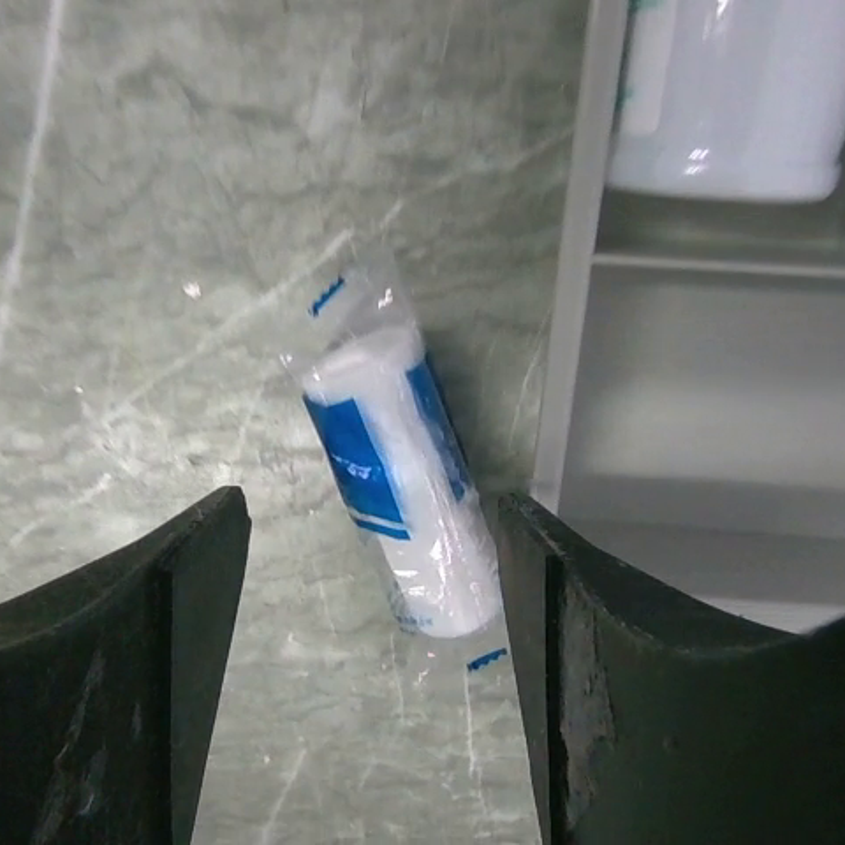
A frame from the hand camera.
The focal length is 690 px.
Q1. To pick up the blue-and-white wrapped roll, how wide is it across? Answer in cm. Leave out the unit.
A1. 3.1

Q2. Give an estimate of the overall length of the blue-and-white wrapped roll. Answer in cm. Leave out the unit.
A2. 8.3

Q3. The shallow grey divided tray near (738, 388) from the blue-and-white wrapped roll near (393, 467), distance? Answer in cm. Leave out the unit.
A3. 9.6

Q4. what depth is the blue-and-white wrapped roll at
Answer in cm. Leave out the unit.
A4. 16.5

